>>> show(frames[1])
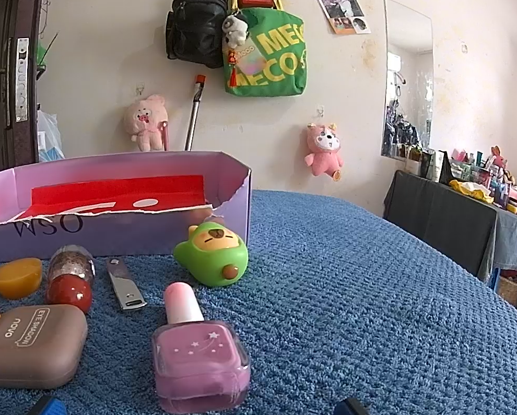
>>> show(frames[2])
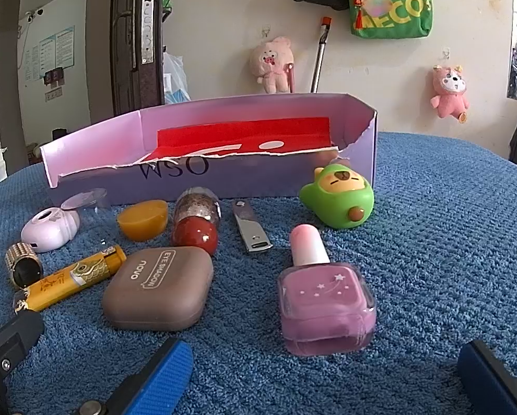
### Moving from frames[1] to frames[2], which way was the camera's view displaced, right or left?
left

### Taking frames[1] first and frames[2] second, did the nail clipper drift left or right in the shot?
right

